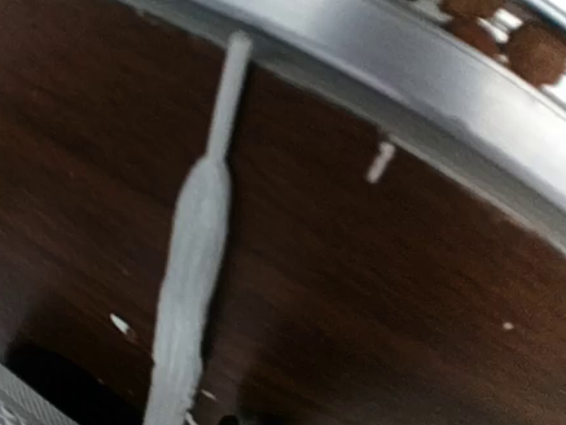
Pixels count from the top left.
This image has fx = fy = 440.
Measured from the camera, the spot at pixel (135, 163) is 2.7 inches away.
In the comparison between the spot at pixel (114, 292) and the spot at pixel (258, 192), the closer to the camera is the spot at pixel (258, 192).
The estimated depth of the spot at pixel (403, 13) from the camera is 1.8 inches.
